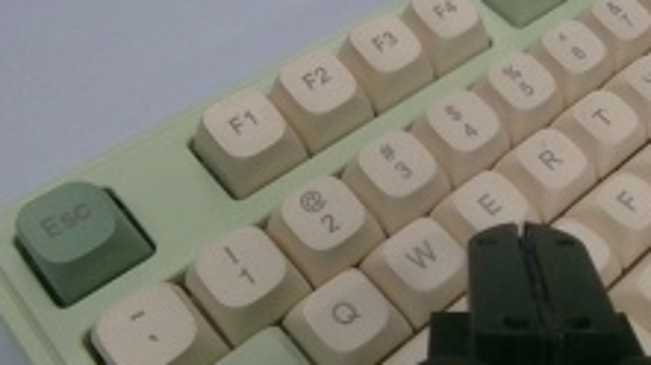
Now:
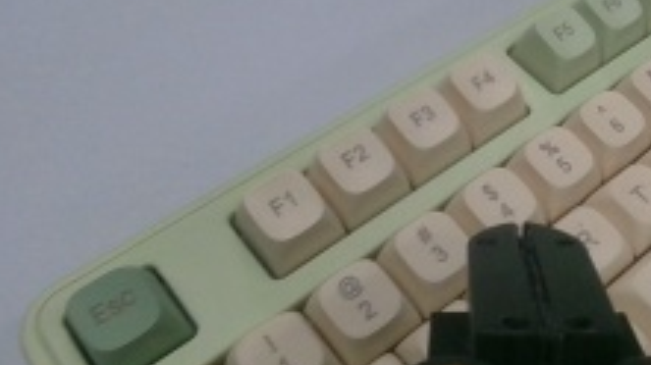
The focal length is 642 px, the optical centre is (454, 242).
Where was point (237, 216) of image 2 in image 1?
[196, 140]
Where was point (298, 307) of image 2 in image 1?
[261, 225]
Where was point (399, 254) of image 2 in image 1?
[362, 172]
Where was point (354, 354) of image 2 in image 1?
[318, 268]
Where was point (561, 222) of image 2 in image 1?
[525, 143]
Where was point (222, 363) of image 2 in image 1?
[181, 280]
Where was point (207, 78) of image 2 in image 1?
[166, 26]
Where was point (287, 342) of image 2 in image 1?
[248, 256]
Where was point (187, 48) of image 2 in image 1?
out of view
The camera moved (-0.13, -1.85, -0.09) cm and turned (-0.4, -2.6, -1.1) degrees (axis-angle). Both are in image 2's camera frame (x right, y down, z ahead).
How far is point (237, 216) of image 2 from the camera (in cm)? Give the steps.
Match in image 1: (196, 140)
Lens distortion: small
With the camera's turn undone = (196, 140) rotated by (0.4, 2.6, 1.1) degrees = (231, 133)
Shift in y = 133 - 216 = -83 px
Pixels from centre = 133 - 242 = -109 px
Depth = (focal length · move down - pixels from centre · move ahead) / shift = (642 · (-1.85) - (-109) · (-0.09)) / (-83) = (-1187.7 - 9.81) / (-83) = -1197.51 / (-83) = 14.4 cm
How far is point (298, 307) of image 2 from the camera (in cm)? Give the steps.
Match in image 1: (261, 225)
Lens distortion: small
With the camera's turn undone = (261, 225) rotated by (0.4, 2.6, 1.1) degrees = (293, 217)
Shift in y = 217 - 307 = -90 px
Pixels from centre = 217 - 242 = -25 px
Depth = (focal length · move down - pixels from centre · move ahead) / shift = (642 · (-1.85) - (-25) · (-0.09)) / (-90) = (-1187.7 - 2.25) / (-90) = -1189.95 / (-90) = 13.2 cm
